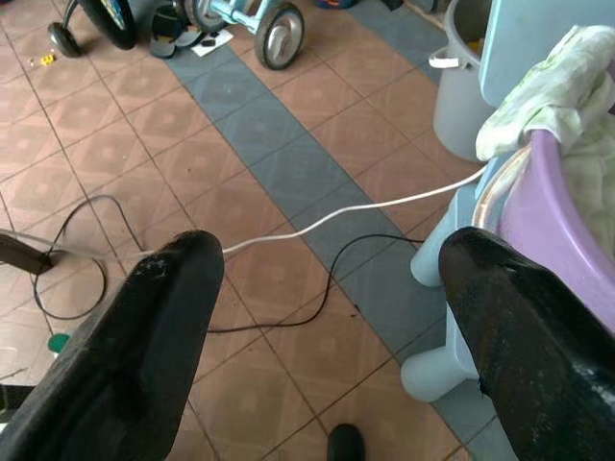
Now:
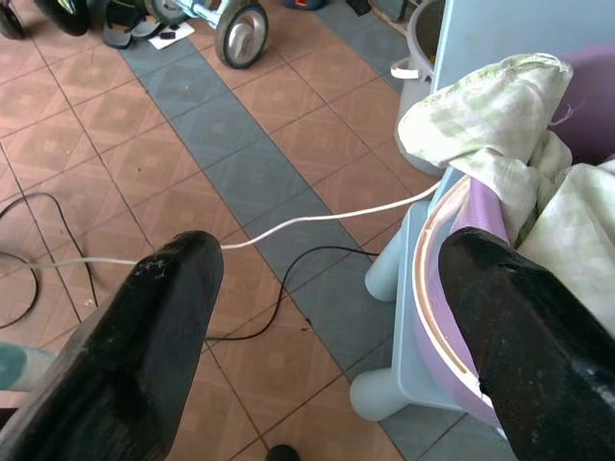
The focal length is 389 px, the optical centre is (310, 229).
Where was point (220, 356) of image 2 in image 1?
[274, 342]
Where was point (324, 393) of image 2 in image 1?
[375, 375]
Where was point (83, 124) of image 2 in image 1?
[136, 131]
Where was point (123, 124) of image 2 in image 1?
[172, 128]
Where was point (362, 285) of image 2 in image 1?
[408, 272]
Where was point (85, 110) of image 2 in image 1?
[137, 118]
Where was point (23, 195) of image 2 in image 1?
[87, 198]
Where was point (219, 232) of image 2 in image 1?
[267, 226]
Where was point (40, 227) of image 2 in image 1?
[104, 227]
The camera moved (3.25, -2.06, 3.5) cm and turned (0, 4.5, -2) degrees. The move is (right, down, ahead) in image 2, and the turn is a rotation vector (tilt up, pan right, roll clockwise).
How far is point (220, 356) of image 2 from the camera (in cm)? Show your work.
In image 1: (274, 342)
Lens distortion: small
With the camera's turn undone = (274, 342) rotated by (0, -4.5, 2) degrees = (239, 341)
Disparity in x = 239 − 220 = 19 px
Pixels from centre = 239 − 310 = -71 px
Depth = (focal length × move right − pixels from centre × move ahead) / disparity = (389 × 3.25 − (-71) × 3.5) / 19 = (1264.25 − (-248.5)) / 19 = 1512.75 / 19 = 79.6 cm
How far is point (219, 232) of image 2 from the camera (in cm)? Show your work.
In image 1: (267, 226)
Lens distortion: small
With the camera's turn undone = (267, 226) rotated by (0, -4.5, 2) degrees = (236, 224)
Disparity in x = 236 − 219 = 17 px
Pixels from centre = 236 − 310 = -74 px
Depth = (focal length × move right − pixels from centre × move ahead) / disparity = (389 × 3.25 − (-74) × 3.5) / 17 = (1264.25 − (-259)) / 17 = 1523.25 / 17 = 89.6 cm
